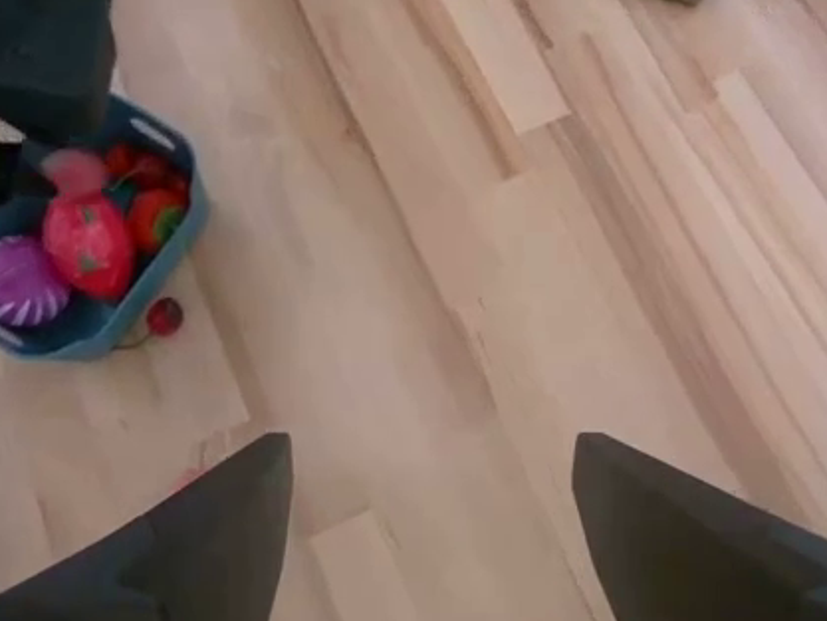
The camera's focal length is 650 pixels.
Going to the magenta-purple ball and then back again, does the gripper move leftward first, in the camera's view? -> yes
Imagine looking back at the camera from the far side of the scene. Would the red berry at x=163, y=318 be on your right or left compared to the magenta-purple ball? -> left
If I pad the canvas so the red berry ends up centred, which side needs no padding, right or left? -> right
